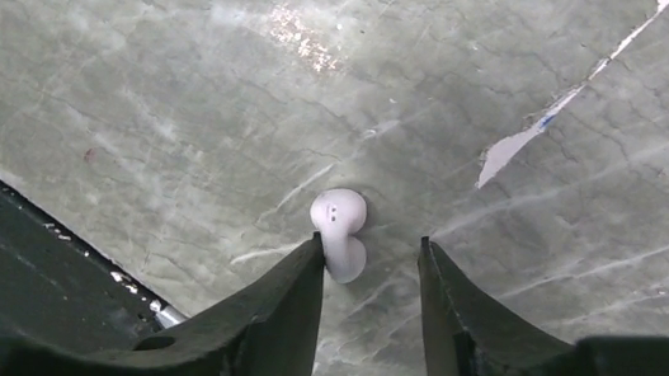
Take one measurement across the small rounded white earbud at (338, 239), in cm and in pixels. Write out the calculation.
Actual size ≈ 3.0 cm
Opposite edges: (338, 189), (338, 282)
Size in pixels = 282 − 189 = 93 px
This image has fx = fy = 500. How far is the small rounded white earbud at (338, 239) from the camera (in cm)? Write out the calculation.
Depth = focal length × actual size ÷ size in pixels = 500 × 3.0 ÷ 93 = 16.1 cm
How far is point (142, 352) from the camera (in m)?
0.07
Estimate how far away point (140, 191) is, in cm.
15.8
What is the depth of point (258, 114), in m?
0.14
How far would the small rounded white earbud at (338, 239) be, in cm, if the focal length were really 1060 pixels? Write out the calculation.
Depth = focal length × actual size ÷ size in pixels = 1060 × 3.0 ÷ 93 = 34.2 cm
